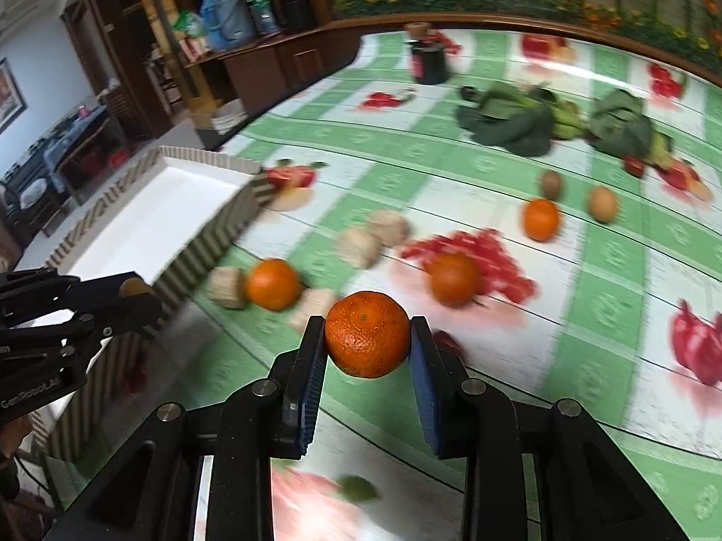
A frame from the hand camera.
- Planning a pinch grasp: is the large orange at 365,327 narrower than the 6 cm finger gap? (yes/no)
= yes
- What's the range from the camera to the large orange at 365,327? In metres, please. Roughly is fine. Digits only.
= 0.11
